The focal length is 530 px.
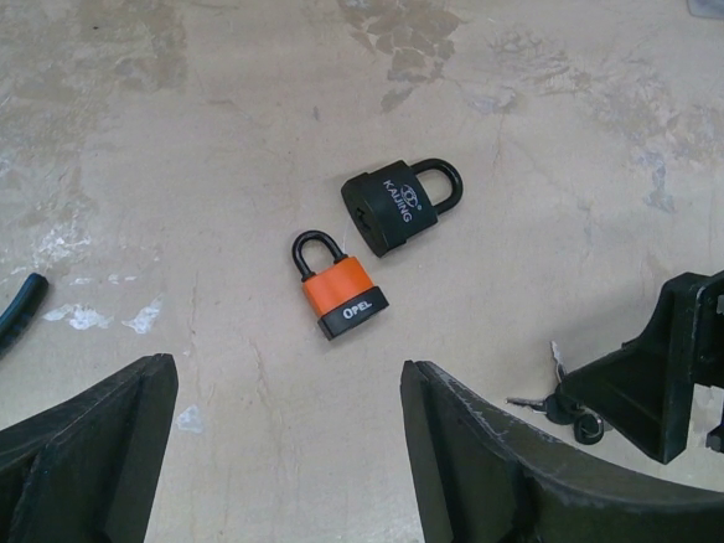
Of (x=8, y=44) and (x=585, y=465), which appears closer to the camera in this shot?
(x=585, y=465)

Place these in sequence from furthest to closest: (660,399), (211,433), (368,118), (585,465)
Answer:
(368,118)
(211,433)
(660,399)
(585,465)

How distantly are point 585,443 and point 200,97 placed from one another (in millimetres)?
373

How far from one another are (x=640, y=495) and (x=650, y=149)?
49.1cm

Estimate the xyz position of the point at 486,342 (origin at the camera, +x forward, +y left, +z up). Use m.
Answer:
(0.394, -0.089, -0.052)

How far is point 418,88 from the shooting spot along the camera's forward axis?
1.402 ft

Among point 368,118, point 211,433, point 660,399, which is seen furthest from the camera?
point 368,118

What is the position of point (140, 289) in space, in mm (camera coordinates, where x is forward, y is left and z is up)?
(331, 142, -11)

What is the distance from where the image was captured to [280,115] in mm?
387

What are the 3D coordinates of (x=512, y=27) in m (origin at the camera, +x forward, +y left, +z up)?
(0.470, -0.127, 0.208)

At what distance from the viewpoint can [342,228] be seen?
1.250 ft

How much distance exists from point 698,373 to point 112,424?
0.899 ft

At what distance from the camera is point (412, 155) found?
411 mm

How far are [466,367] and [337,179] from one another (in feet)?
0.54

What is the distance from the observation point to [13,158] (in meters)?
0.33

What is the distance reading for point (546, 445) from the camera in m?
0.09

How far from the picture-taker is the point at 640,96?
19.45 inches

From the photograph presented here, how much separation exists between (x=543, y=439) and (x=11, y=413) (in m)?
0.32

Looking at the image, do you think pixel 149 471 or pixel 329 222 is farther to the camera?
pixel 329 222

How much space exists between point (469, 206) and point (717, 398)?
0.822 feet

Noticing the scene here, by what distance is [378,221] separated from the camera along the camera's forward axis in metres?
0.36

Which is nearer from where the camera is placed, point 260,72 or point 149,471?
point 149,471

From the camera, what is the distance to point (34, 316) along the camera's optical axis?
1.010 feet
